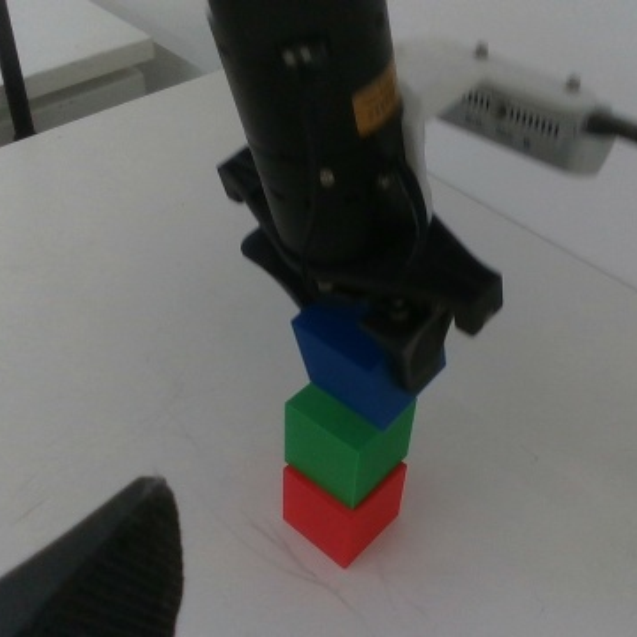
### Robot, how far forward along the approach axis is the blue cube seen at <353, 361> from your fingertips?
~8.9 inches

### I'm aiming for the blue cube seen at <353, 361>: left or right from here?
left

